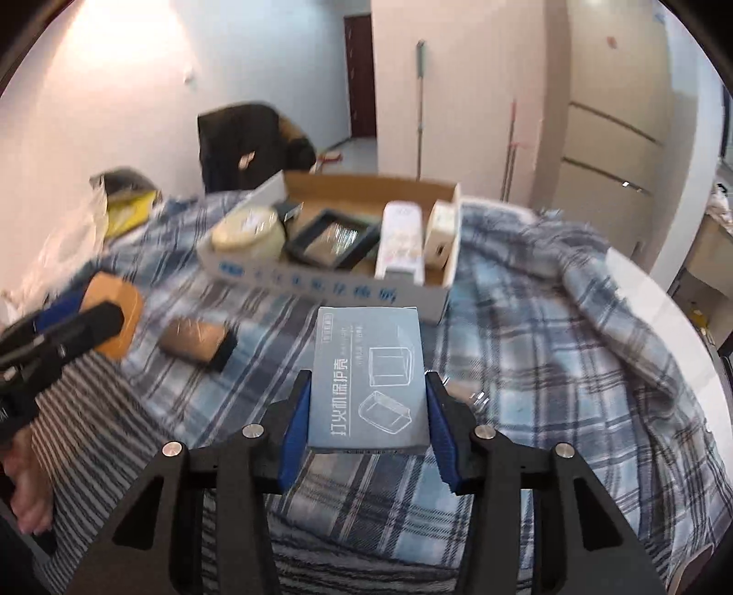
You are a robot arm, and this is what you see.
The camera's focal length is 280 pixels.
How far does the cardboard box located at [321, 286] sit from the pale blue printed box located at [369, 380]? Measure in centimetres. Round it. Say it as you would aloud.
Answer: twelve centimetres
Which has the lower depth value, the dark flat case located at [197, 343] or the pale blue printed box located at [369, 380]?
Answer: the pale blue printed box
Which sits further from the lens, the surface at [133, 206] or the cardboard box located at [321, 286]?
Answer: the surface at [133, 206]
